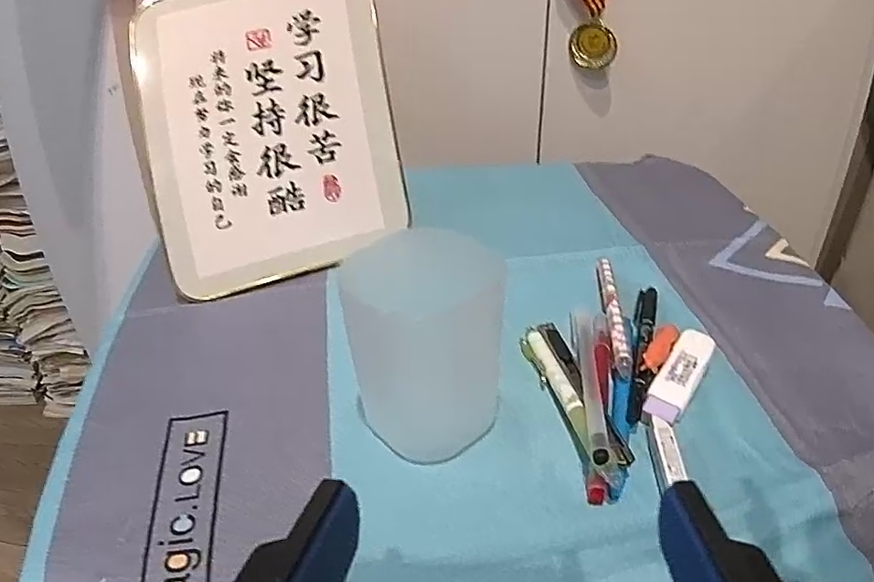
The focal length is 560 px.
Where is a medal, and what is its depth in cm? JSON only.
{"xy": [592, 41], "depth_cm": 62.5}
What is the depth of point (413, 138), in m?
0.697
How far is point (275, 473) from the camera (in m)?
0.265
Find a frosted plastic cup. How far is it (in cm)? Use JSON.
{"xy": [424, 383], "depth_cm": 24.3}
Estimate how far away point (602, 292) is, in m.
0.386
